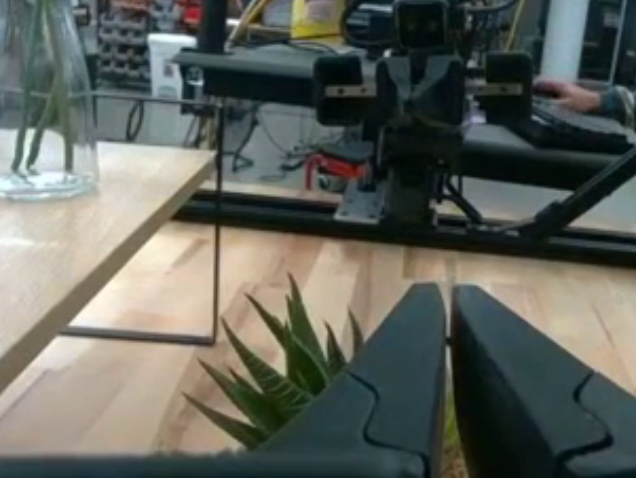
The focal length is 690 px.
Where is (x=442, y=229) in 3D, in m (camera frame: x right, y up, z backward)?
(0.127, 0.010, -0.685)

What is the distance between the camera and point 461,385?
0.09 metres

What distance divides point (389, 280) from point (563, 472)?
0.55m

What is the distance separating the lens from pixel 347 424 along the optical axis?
0.210 ft

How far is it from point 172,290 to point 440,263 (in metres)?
0.24

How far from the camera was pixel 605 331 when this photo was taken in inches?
20.84

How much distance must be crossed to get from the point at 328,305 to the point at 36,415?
23.0cm

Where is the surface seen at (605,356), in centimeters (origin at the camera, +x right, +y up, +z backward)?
(21.4, -8.7, -49.6)

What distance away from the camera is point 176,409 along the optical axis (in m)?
0.42

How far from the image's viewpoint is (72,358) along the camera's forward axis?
0.46m

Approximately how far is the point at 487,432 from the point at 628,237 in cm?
68.6

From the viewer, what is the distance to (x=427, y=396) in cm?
6.9

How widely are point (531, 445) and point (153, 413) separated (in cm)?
37.0

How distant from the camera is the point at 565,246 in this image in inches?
26.19

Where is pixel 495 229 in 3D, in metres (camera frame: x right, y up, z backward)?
(0.181, 0.010, -0.681)

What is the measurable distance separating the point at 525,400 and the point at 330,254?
579 mm

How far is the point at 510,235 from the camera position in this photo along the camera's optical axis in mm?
679

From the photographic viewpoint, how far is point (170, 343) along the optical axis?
19.34 inches
